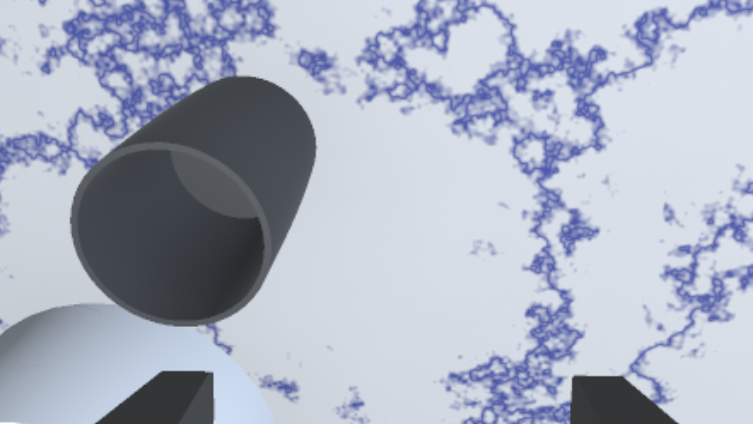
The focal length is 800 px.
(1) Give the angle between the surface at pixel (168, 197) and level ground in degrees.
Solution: 87°.
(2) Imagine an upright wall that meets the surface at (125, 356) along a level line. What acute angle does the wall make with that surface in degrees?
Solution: 0°.
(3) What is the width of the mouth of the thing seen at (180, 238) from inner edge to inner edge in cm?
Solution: 3.4 cm.
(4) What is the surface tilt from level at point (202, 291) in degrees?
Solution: 90°.
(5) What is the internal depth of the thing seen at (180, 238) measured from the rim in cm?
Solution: 4.4 cm.
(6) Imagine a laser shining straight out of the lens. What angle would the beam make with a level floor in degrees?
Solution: 65°.
